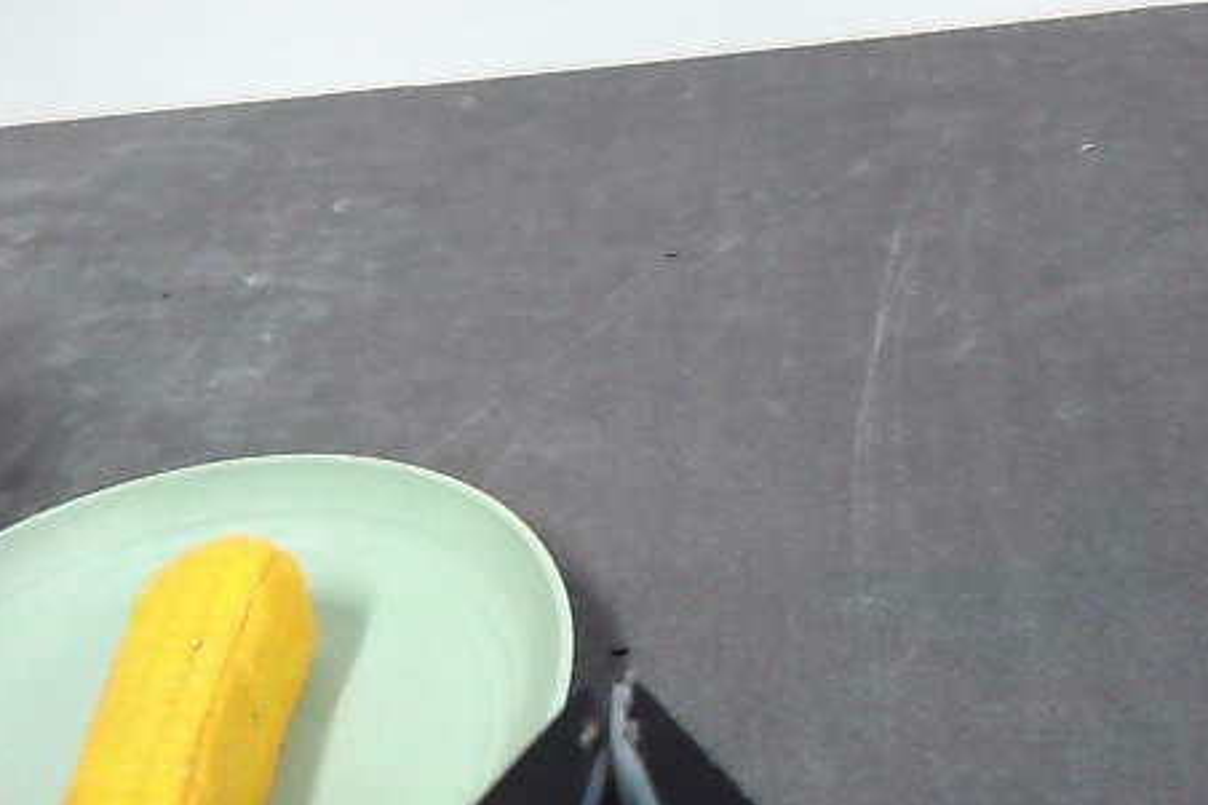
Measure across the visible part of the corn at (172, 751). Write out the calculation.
True size ≈ 4.1 cm
Edge pixels: (90, 727), (274, 782)
Size in pixels = √((274 − 90)² + (782 − 727)²) = 192 px
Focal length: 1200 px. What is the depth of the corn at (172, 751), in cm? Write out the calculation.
Depth = focal length × true size / size in pixels = 1200 × 4.1 / 192 = 25.6 cm
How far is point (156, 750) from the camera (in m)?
0.247
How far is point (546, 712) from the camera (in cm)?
27.0
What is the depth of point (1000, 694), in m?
0.285
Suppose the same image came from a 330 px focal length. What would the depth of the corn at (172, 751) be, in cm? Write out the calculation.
Depth = focal length × true size / size in pixels = 330 × 4.1 / 192 = 7.0 cm
